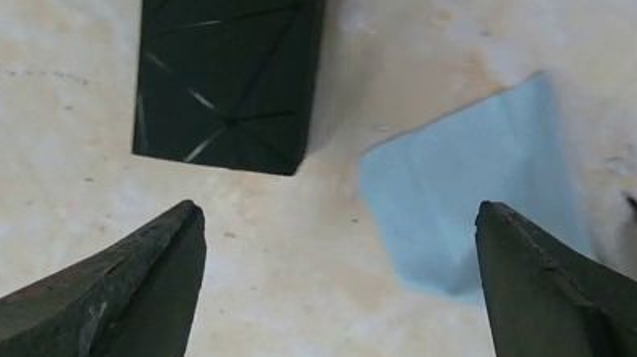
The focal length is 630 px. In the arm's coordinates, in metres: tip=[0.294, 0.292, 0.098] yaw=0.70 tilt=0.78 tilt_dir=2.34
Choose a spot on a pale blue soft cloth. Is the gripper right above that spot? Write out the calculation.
Pale blue soft cloth: pixel (493, 151)
Going straight down, the gripper lands at: (363, 160)
Offset right in the picture: about 0.048 m
Offset up in the picture: about 0.004 m
Picture right, in the arm's axes = (cos(yaw), sin(yaw)) = (cos(0.70), sin(0.70)) = (0.765, 0.644)
Picture up, in the arm's axes = (-sin(yaw), cos(yaw)) = (-0.644, 0.765)
Move = offset right * picture right + offset up * picture up = 0.048 * (0.765, 0.644) + 0.004 * (-0.644, 0.765) = (0.034, 0.034) m
Goal = tip + move = (0.294, 0.292) + (0.034, 0.034) = (0.328, 0.326) m
Distance to move = sqrt(0.034^2 + 0.034^2) = 0.048 m
Lined up (within 0.02 m)? 0.048 >= 0.02, so no
